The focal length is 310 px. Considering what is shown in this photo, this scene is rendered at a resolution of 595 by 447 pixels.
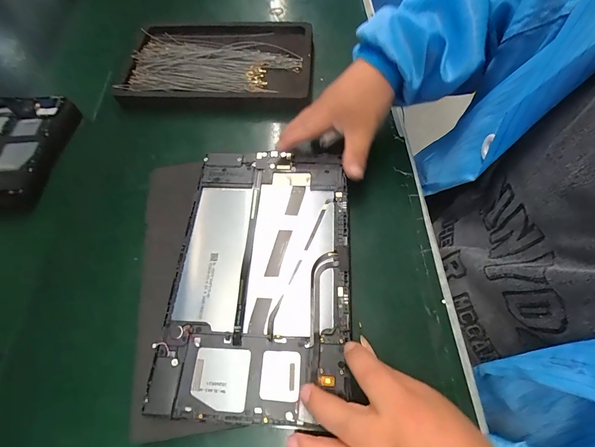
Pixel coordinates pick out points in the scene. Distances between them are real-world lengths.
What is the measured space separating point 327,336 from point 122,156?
12.41 inches

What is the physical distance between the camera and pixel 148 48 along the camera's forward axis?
1.440 ft

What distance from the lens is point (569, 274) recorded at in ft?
0.609

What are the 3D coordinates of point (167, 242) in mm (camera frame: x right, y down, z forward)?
(-125, 18, 300)

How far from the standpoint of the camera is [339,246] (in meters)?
0.279

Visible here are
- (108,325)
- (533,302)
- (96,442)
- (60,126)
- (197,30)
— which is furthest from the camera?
(197,30)

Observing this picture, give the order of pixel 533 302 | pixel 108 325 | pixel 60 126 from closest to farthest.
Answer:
pixel 533 302
pixel 108 325
pixel 60 126

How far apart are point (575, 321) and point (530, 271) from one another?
3.7 centimetres

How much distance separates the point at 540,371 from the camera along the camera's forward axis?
17.9cm

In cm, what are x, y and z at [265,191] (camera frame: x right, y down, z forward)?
(-3.3, -3.2, 31.2)

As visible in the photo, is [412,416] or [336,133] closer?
[412,416]

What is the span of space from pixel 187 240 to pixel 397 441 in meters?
0.222

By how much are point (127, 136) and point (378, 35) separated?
1.008 ft

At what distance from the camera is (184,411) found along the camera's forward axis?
22.4cm

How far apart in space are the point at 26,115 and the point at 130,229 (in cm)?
22.5

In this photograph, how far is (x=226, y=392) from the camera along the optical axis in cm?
23.0

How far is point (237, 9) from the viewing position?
0.725 meters

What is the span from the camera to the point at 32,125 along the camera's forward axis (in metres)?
0.381

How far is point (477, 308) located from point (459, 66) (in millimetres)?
206

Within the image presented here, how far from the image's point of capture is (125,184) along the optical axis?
1.182ft

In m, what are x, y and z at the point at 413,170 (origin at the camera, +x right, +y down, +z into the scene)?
(0.128, -0.058, 0.344)

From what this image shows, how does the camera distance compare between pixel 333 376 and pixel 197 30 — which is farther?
pixel 197 30

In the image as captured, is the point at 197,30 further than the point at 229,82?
Yes
